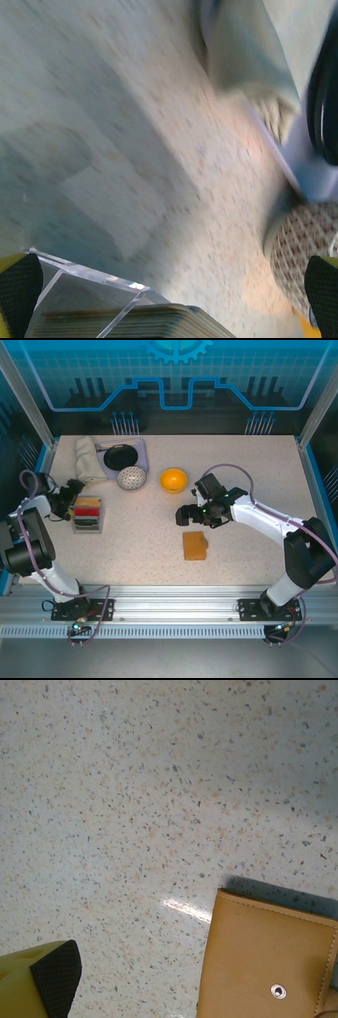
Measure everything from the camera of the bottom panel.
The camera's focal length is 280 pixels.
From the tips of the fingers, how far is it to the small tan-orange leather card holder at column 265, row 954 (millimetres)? 83 millimetres.
